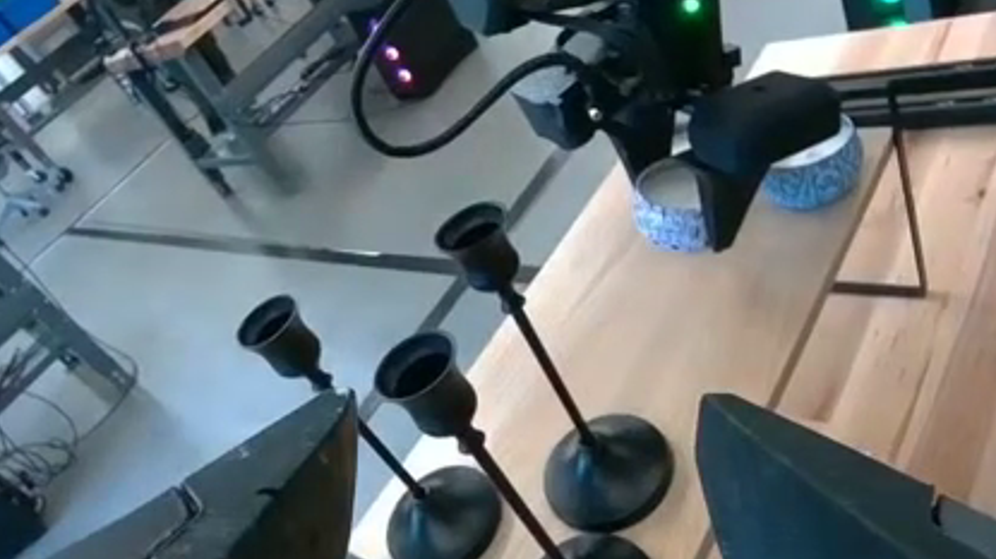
The distance from the fingertips to the blue-patterned candle cup at column 814, row 178 is 41.4 centimeters.
